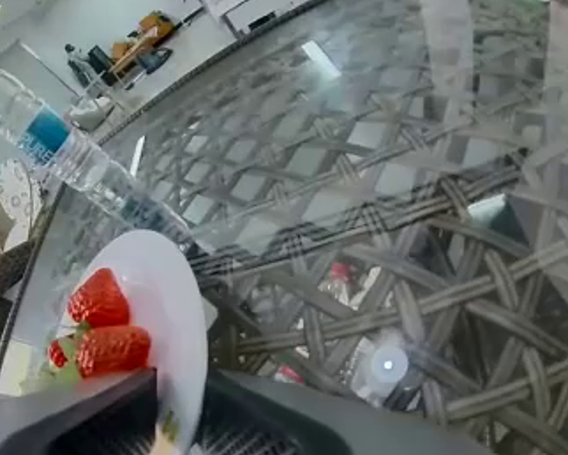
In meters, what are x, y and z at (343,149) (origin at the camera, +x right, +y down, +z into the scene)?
(0.034, -0.043, 0.156)

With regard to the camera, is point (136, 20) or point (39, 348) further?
point (136, 20)

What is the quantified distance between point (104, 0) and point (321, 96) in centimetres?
603.7

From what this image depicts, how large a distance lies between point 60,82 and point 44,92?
47.3cm

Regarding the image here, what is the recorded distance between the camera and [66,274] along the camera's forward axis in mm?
201

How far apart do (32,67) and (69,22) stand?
122.6 centimetres

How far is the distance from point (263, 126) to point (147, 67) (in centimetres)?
451.8

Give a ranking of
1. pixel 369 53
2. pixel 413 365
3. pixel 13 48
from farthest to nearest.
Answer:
pixel 13 48
pixel 369 53
pixel 413 365

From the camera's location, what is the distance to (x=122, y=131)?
30.8cm

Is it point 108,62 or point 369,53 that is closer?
point 369,53

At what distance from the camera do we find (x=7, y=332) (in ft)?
0.576

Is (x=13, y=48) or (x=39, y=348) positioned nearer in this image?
(x=39, y=348)

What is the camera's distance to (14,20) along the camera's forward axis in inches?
91.76

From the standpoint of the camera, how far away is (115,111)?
3.276 metres

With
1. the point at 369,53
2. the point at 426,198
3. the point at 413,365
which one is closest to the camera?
the point at 413,365

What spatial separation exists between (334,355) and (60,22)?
249.40 inches

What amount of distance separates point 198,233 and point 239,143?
0.077 metres

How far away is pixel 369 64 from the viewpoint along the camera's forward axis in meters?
0.182

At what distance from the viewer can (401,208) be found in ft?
0.414

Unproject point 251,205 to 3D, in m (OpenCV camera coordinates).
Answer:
(-0.019, -0.013, 0.161)

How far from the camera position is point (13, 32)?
241.0 centimetres

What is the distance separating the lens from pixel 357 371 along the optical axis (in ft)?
0.324

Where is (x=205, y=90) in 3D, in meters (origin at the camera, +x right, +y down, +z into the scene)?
(-0.074, -0.147, 0.260)
